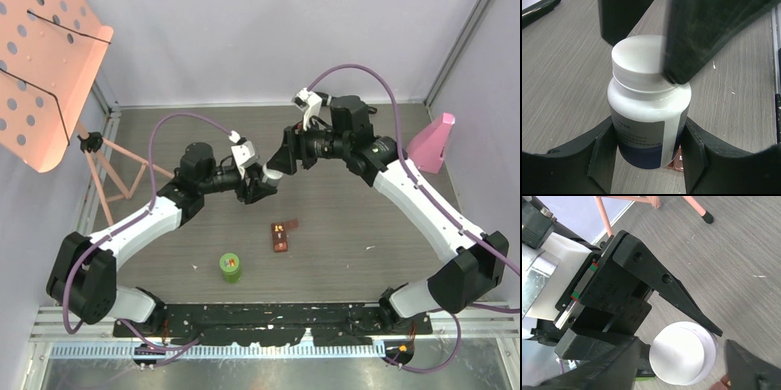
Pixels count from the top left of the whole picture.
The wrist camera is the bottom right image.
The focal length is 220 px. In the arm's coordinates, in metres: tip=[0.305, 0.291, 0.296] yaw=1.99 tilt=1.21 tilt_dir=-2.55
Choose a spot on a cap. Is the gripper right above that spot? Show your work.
Cap: at (683, 353)
Where the gripper would land: (679, 342)
Error right in the image ≈ 0.002 m
Error up in the image ≈ -0.008 m
Image right, in the arm's axes = (cos(yaw), sin(yaw)) = (cos(1.99), sin(1.99)) = (-0.407, 0.913)
Image up, in the arm's axes = (-sin(yaw), cos(yaw)) = (-0.913, -0.407)
Move = error right × image right + error up × image up = 0.002 × (-0.407, 0.913) + (-0.008) × (-0.913, -0.407) = (0.006, 0.005) m
Goal = tip + move = (0.305, 0.291) + (0.006, 0.005) = (0.311, 0.296) m
Distance to move = √(0.006² + 0.005²) = 0.008 m
Lined up (within 0.02 m)? 0.008 < 0.02, so yes
